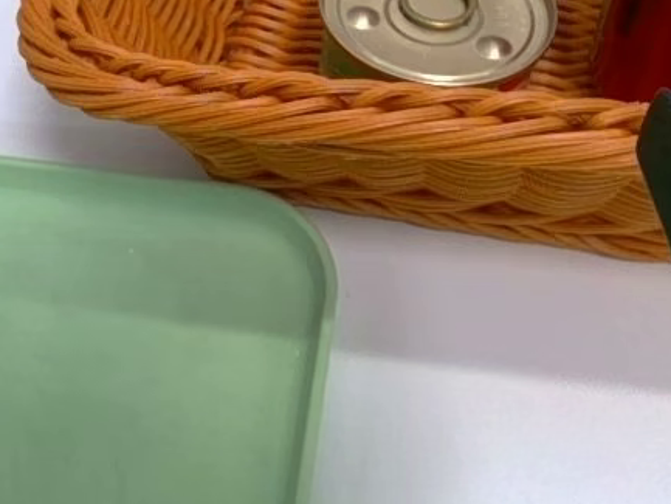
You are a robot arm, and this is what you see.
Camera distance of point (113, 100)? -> The depth is 0.219 m.
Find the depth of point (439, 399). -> 0.277 m.
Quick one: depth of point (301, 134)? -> Depth: 0.217 m.
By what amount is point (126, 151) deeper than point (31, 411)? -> Point (126, 151) sits 0.053 m further back.
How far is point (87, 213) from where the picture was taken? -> Estimated at 0.297 m.
